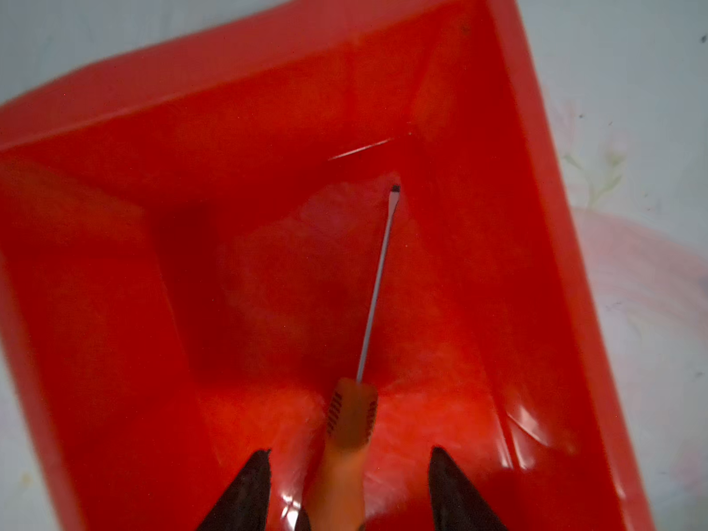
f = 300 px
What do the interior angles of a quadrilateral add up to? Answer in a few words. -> 360 degrees
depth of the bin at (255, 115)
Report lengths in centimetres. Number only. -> 8.7
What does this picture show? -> A screwdriver lies in an open container on a pale, smudged surface, with two dark gripper fingers at the bottom edge of the view.
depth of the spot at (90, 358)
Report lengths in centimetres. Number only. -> 8.0
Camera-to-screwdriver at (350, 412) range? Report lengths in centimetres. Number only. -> 10.7
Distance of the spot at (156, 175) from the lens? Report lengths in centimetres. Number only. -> 9.6
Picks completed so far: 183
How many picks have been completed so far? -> So far, 183 picks have been completed.
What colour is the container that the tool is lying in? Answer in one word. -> Red
